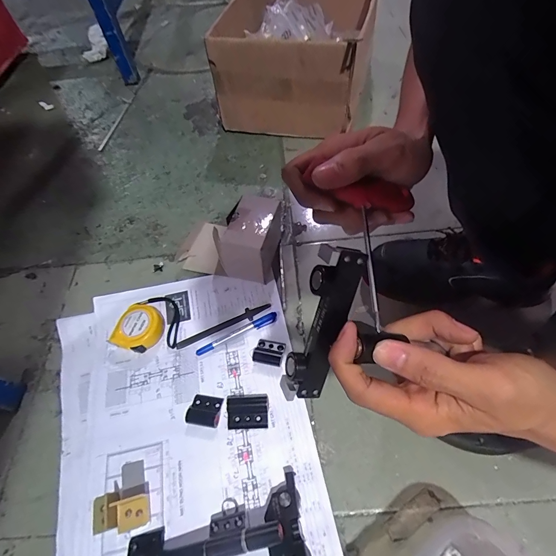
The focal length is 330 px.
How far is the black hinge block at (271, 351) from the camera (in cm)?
48.5
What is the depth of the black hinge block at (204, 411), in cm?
44.8
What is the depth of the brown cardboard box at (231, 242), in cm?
56.7
